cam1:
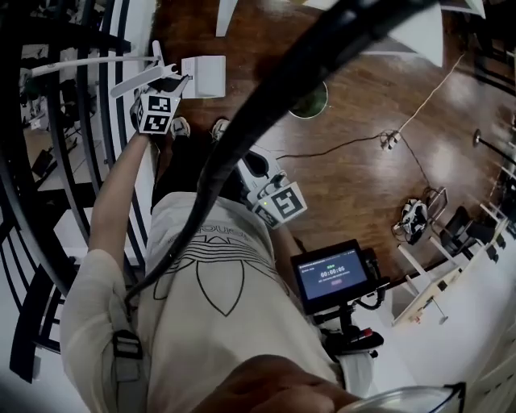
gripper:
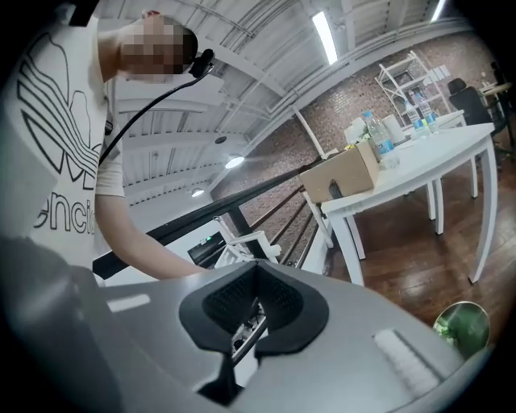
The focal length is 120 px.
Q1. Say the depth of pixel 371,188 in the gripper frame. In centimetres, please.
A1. About 33.8 cm

